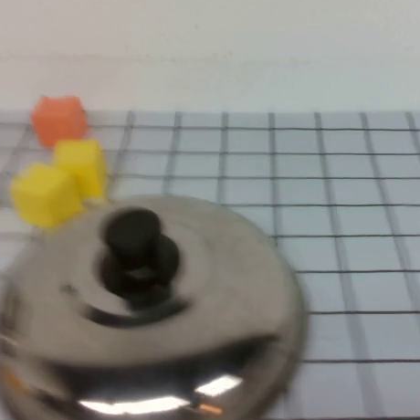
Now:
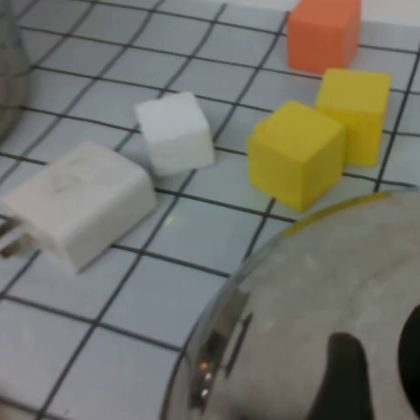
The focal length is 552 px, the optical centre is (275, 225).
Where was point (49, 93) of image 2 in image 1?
out of view
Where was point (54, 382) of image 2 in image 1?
out of view
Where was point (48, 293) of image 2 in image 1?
out of view
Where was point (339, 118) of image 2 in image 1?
[68, 169]
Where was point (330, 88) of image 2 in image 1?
[60, 153]
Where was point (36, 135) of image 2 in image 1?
out of view
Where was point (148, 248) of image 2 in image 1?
out of view
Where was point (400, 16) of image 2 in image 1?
[114, 105]
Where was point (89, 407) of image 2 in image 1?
out of view
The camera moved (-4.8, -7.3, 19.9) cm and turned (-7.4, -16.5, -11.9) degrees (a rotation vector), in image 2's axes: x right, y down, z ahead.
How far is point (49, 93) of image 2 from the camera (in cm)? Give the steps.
Match in image 1: out of view, so can't triangulate
Depth ≈ 34.3 cm
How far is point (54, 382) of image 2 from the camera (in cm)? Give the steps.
Match in image 1: out of view, so can't triangulate
Depth ≈ 21.7 cm
